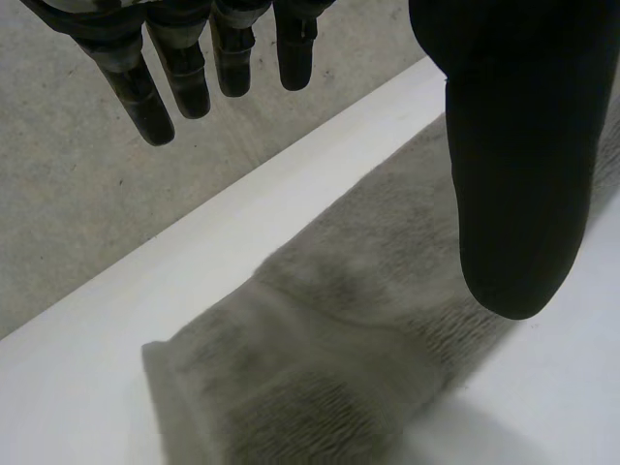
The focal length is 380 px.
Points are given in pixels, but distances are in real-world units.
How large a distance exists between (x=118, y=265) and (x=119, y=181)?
0.13 meters

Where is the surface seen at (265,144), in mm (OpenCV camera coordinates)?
(-82, -166, 693)

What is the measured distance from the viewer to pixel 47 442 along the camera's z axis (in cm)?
31.9

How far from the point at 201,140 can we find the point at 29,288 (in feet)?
1.13

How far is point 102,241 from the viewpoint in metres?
0.59

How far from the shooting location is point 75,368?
39.8cm

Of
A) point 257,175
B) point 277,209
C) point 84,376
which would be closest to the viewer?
point 84,376

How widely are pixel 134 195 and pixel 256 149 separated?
221 millimetres

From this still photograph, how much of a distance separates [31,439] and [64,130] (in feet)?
1.34

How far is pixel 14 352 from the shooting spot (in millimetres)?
492

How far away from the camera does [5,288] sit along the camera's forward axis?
54.6 cm

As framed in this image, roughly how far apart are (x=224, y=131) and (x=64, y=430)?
483 millimetres

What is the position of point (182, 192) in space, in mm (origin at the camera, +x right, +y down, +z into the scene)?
(-216, -73, 640)

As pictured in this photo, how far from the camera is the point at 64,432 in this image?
1.061 ft

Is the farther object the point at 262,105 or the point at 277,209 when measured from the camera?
the point at 262,105

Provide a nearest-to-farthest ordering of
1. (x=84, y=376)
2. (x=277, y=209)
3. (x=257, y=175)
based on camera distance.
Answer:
(x=84, y=376)
(x=277, y=209)
(x=257, y=175)

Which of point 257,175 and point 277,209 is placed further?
point 257,175

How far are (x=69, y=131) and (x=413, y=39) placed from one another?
2.229ft

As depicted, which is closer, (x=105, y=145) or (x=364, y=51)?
(x=105, y=145)

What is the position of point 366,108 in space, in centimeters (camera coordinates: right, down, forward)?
(10.1, -23.2, 68.9)

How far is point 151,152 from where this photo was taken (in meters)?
0.60

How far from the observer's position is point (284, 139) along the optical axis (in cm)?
70.8

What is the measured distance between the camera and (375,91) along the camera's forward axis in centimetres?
76.6
